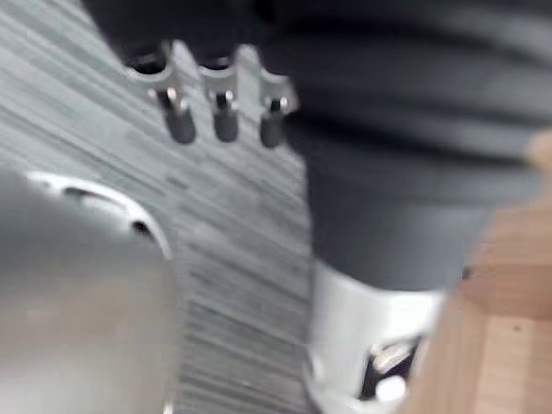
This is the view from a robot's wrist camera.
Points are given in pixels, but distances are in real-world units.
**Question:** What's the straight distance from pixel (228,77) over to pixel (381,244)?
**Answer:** 7.7cm

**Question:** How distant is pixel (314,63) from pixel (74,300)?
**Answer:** 8.7cm

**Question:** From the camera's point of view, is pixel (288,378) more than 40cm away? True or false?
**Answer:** True

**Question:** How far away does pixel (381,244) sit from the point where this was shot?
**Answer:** 9.2cm

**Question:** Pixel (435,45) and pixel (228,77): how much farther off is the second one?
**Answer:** 7.0cm

